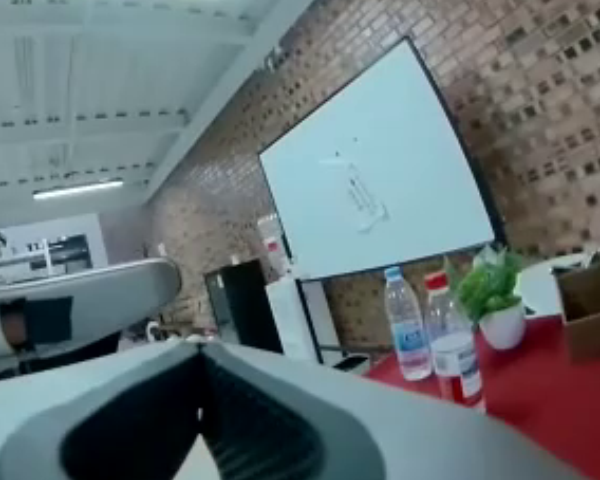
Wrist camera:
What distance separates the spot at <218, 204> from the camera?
roughly 327.8 centimetres
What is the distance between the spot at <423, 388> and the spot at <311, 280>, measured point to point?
roughly 142.6 centimetres
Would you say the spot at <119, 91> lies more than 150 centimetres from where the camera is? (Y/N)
Y
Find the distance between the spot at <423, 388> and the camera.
roughly 62.7 centimetres
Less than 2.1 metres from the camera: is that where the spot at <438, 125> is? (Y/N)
Y
